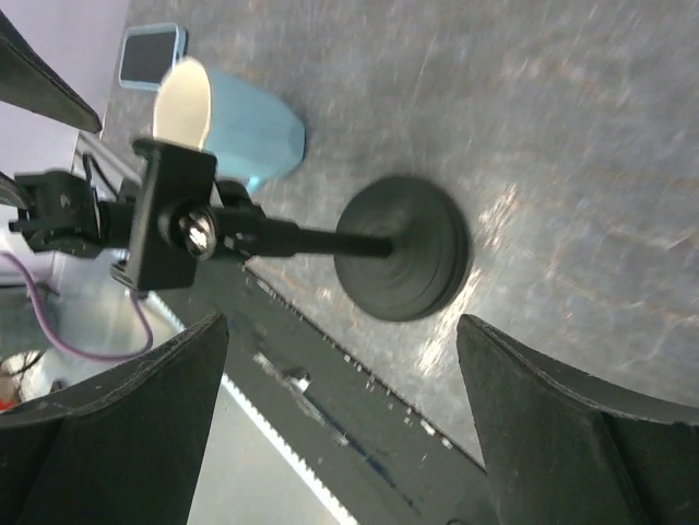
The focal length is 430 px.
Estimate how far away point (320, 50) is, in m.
0.387
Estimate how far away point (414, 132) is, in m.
0.326
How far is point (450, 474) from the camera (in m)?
0.303
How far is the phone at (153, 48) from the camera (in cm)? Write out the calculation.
Physical span ≈ 8.3 cm
Edges: (149, 90), (156, 25)
Span in the image = √((156 - 149)² + (90 - 25)²) = 65 px
Depth = focal length · physical span / span in the image = 430 · 8.3 / 65 = 54.9 cm
